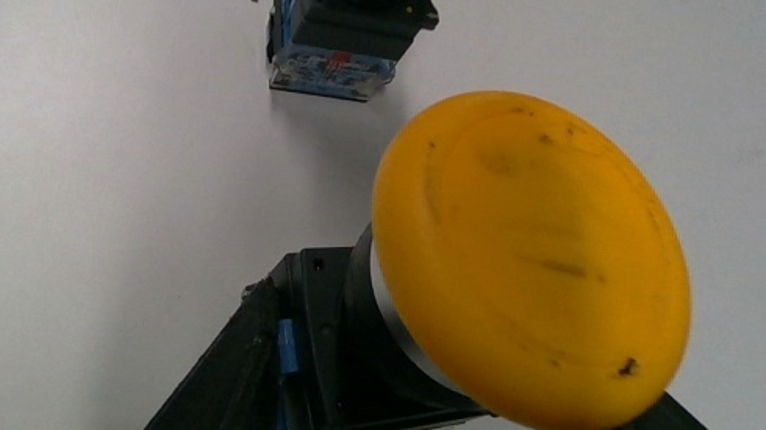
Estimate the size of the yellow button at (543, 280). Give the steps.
True span: about 3.7 cm
Edge pixels: (429, 108), (634, 417)
Apparent span = sqrt((634 - 429)^2 + (417 - 108)^2) = 371 px
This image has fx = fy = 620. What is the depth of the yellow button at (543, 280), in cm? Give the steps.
Distance = focal length * true span / apparent span = 620 * 3.7 / 371 = 6.2 cm
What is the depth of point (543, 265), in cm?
6.2
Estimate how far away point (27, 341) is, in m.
0.134
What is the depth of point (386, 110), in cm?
19.4
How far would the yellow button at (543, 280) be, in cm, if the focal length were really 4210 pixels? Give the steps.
Distance = focal length * true span / apparent span = 4210 * 3.7 / 371 = 42.0 cm
